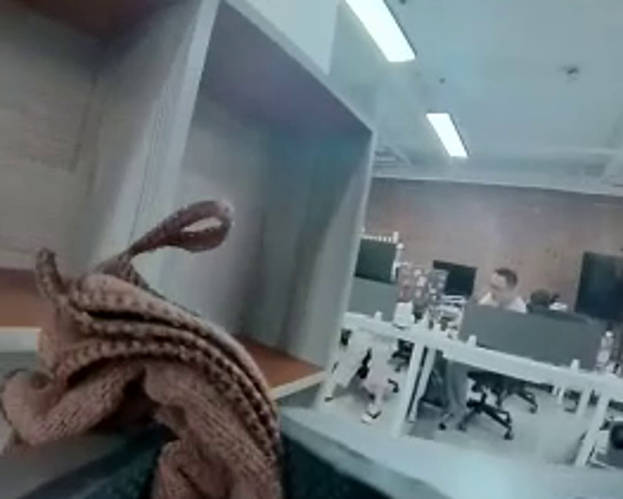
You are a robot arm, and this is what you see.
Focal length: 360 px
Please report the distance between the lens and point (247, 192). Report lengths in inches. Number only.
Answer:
16.8
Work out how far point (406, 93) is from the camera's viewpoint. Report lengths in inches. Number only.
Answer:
137.3
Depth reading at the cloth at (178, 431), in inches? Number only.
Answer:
3.2
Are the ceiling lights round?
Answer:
No, the ceiling lights are long and rectangular.
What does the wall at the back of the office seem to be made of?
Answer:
The back wall seems to be made of brick.
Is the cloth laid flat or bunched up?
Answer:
The cloth is bunched up in folds.
